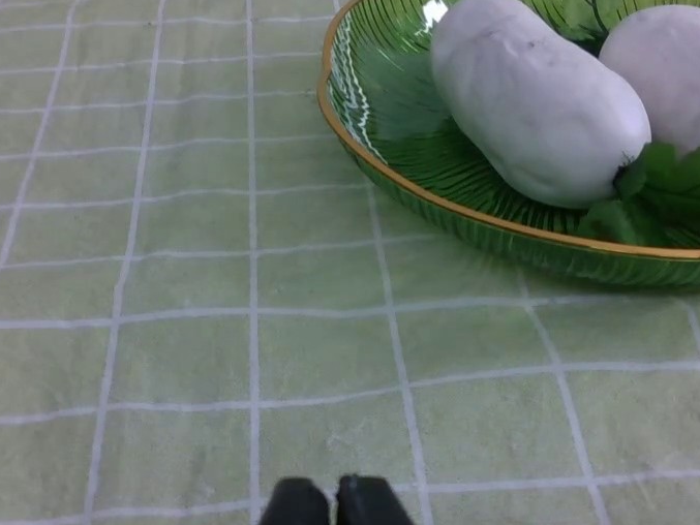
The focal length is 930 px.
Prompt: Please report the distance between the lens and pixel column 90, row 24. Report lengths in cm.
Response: It's roughly 49.2 cm from the lens.

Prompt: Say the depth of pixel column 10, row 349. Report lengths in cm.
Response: 30.6 cm or so.

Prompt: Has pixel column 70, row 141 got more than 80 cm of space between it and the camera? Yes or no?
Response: no

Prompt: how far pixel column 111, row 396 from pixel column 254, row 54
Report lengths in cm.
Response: roughly 23.0 cm

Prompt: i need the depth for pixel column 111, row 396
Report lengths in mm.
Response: About 288 mm from the camera.

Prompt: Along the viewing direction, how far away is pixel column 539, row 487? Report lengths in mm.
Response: 260 mm from the camera.

